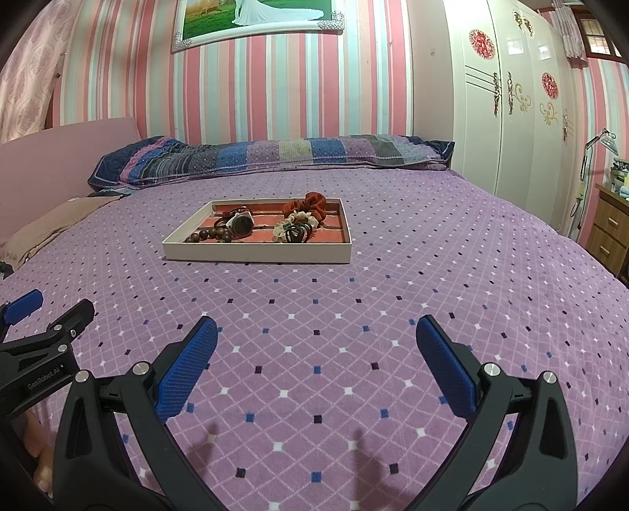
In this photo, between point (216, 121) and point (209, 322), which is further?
point (216, 121)

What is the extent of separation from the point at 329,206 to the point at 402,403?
0.475 m

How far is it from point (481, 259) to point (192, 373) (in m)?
0.448

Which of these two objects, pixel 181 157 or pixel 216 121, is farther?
pixel 216 121

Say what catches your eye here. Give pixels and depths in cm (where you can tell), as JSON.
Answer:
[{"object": "rust-red scrunchie", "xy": [309, 204], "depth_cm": 49.8}, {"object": "cream scrunchie", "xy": [295, 222]}, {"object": "watch", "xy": [240, 224], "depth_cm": 44.9}]

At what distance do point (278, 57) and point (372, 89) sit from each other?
0.746m

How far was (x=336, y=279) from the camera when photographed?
0.337 m

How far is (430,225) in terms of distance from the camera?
49.8 cm

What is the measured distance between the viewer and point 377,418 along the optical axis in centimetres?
15.0

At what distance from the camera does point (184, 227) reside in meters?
0.453

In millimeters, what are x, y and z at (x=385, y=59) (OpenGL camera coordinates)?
(551, 1448, -1367)

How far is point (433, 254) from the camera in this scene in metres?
0.384

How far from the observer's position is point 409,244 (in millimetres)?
420

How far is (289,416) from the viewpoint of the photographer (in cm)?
15.6

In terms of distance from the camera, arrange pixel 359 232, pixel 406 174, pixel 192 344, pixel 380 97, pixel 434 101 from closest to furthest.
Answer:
pixel 192 344, pixel 359 232, pixel 406 174, pixel 434 101, pixel 380 97

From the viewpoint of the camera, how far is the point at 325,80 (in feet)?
4.793

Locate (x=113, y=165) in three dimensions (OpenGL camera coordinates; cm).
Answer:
(-128.5, 54.6, -109.2)

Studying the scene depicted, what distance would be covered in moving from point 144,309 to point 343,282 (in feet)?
0.910
